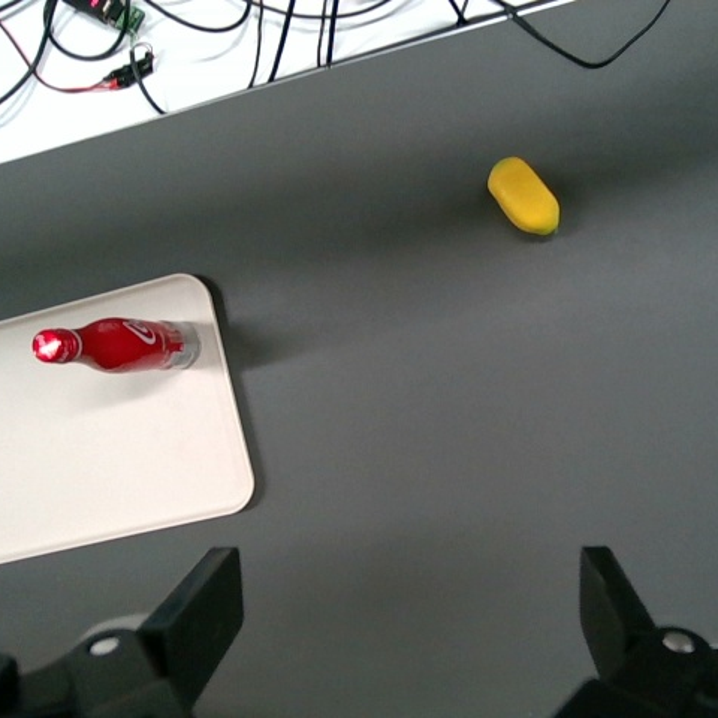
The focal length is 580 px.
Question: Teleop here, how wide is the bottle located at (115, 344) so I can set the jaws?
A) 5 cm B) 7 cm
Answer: A)

